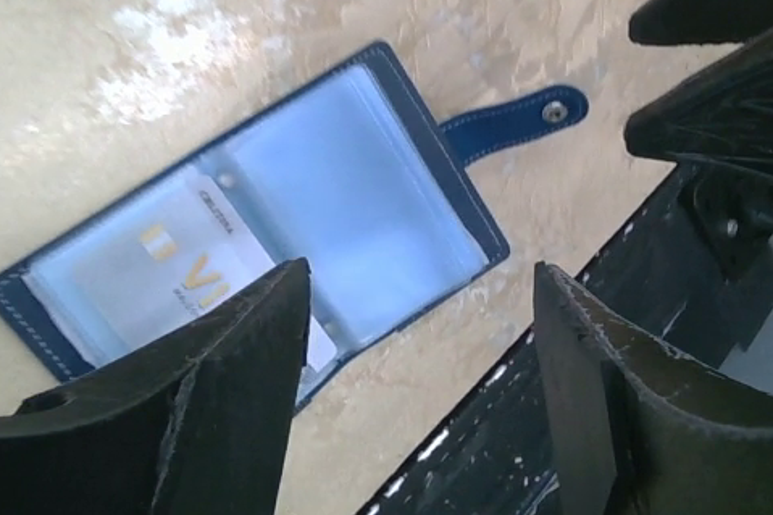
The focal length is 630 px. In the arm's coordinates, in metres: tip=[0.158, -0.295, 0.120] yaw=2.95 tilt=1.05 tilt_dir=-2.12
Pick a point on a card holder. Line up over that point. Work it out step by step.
Card holder: pixel (344, 178)
Spot straight below the gripper: (278, 261)
Error right in the picture ≈ 0.021 m
Error up in the picture ≈ 0.032 m
Picture right, in the arm's axes = (cos(yaw), sin(yaw)) = (cos(2.95), sin(2.95)) = (-0.982, 0.190)
Picture up, in the arm's axes = (-sin(yaw), cos(yaw)) = (-0.190, -0.982)
Move = error right · picture right + error up · picture up = 0.021 · (-0.982, 0.190) + 0.032 · (-0.190, -0.982) = (-0.027, -0.027) m
Target = tip + move = (0.158, -0.295) + (-0.027, -0.027) = (0.131, -0.322) m
Length of the move = √((-0.027)² + (-0.027)²) = 0.038 m
Lined up already (within 0.02 m)? 0.038 ≥ 0.02, so no
